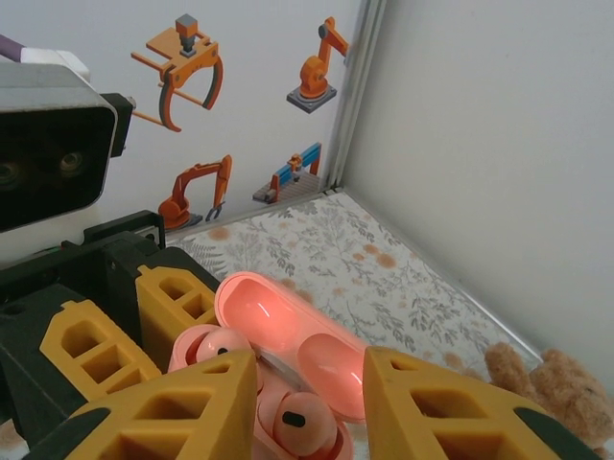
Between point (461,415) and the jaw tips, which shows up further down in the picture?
Point (461,415).
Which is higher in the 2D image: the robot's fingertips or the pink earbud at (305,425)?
The robot's fingertips.
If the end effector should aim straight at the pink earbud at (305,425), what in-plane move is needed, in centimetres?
0.1 cm left and 1.7 cm down.
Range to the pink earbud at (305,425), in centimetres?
9.8 cm.
